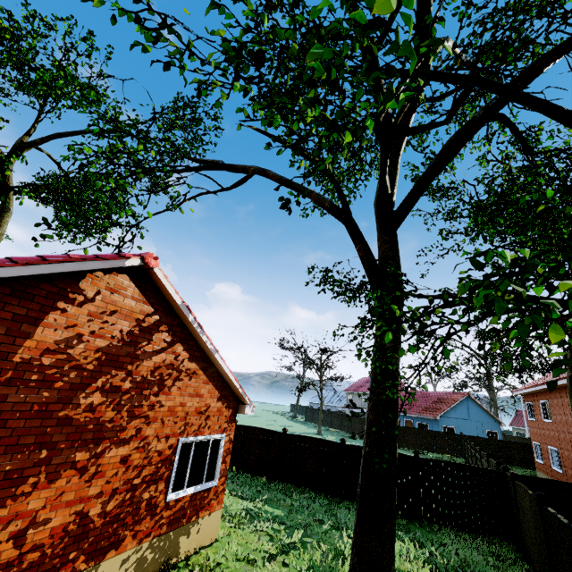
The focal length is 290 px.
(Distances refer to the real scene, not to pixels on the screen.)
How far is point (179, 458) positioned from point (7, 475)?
3769 millimetres

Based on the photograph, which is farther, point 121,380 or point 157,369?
point 157,369

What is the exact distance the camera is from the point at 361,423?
131 feet

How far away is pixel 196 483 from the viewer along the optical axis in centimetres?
805

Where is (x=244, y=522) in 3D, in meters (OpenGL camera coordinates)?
(-1.43, -8.11, -9.81)

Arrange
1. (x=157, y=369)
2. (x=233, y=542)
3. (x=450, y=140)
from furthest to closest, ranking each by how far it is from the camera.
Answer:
(x=233, y=542)
(x=450, y=140)
(x=157, y=369)

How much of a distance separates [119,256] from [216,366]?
4.47 metres

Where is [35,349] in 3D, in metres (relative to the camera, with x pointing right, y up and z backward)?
(-4.34, -1.09, -4.95)

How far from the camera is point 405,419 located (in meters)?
39.1

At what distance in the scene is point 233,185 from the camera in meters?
10.7

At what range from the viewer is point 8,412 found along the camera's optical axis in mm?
4594

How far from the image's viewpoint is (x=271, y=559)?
7.92 meters

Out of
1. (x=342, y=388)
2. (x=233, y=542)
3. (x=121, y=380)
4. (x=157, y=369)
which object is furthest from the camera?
(x=342, y=388)

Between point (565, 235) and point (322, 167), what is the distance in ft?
23.2

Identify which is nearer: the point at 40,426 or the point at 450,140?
the point at 40,426

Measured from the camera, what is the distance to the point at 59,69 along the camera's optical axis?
10883 millimetres

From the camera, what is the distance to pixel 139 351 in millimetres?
6727

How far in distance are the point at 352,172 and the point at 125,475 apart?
590 inches

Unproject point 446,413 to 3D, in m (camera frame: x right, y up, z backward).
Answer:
(19.51, -15.49, -34.78)

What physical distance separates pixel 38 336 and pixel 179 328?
3.16 metres

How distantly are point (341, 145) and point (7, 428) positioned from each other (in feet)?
22.7

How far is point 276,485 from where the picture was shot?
13.9 metres

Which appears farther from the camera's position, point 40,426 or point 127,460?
point 127,460
